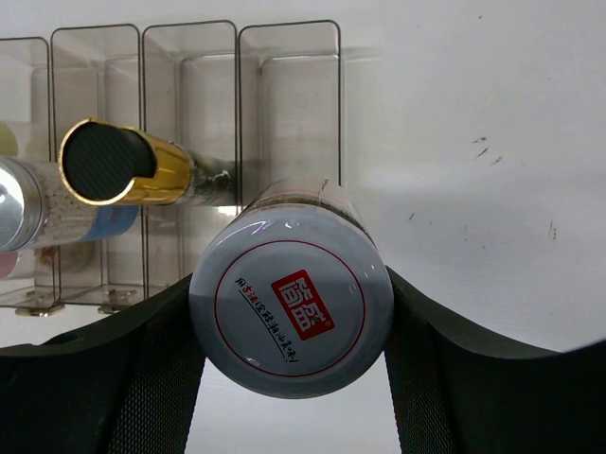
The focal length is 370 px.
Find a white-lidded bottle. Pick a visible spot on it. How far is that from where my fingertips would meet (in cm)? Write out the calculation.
Where the fingertips would meet: pixel (296, 272), depth ≈ 14.9 cm
White-lidded bottle: pixel (291, 295), depth ≈ 10.7 cm
Forward = object depth - fingertip depth = 10.7 - 14.9 = -4.2 cm
Right of the fingertips ≈ 0.0 cm
Down from the fingertips ≈ 0.1 cm
Total distance = √(forward² + right² + down²) = √((-4.2)² + 0.0² + 0.1²) = 4.2 cm
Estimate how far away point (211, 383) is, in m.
0.359
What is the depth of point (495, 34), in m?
0.312
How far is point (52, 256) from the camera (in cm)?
32.9
